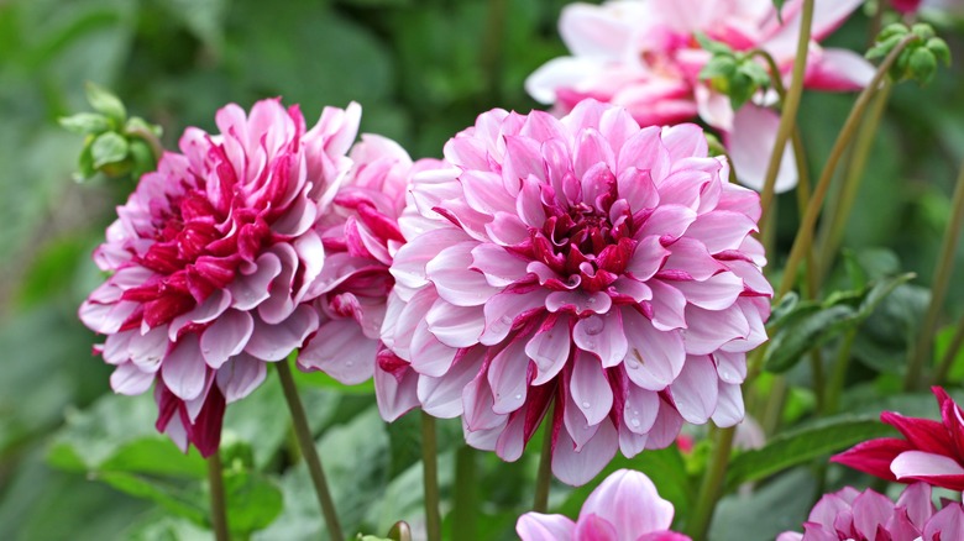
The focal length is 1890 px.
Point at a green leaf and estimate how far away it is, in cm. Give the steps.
Position in the image: (803, 446)
Edges: (727, 473), (879, 421)
Size in the image = sqrt((879 - 727)^2 + (473 - 421)^2) = 161 px
Physical size: about 6.2 cm
Distance from the camera = focal length * physical size / size in the image = 1890 * 6.2 / 161 = 72.8 cm
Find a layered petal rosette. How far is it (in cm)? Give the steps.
Position in the image: (576, 285)
Edges: (391, 297), (765, 282)
Size in the image = sqrt((765 - 391)^2 + (297 - 282)^2) = 374 px
Physical size: about 12.0 cm
Distance from the camera = focal length * physical size / size in the image = 1890 * 12.0 / 374 = 60.6 cm
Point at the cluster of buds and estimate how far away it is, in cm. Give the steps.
Position in the image: (113, 138)
Edges: (78, 113), (146, 172)
Size in the image = sqrt((146 - 78)^2 + (172 - 113)^2) = 90 px
Physical size: about 3.4 cm
Distance from the camera = focal length * physical size / size in the image = 1890 * 3.4 / 90 = 71.4 cm
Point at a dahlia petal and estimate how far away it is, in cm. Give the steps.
Position in the image: (629, 504)
Edges: (590, 494), (672, 514)
Size in the image = sqrt((672 - 590)^2 + (514 - 494)^2) = 84 px
Physical size: about 2.6 cm
Distance from the camera = focal length * physical size / size in the image = 1890 * 2.6 / 84 = 58.5 cm
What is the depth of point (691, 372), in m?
0.600
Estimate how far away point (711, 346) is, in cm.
59.4
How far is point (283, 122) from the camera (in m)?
0.664
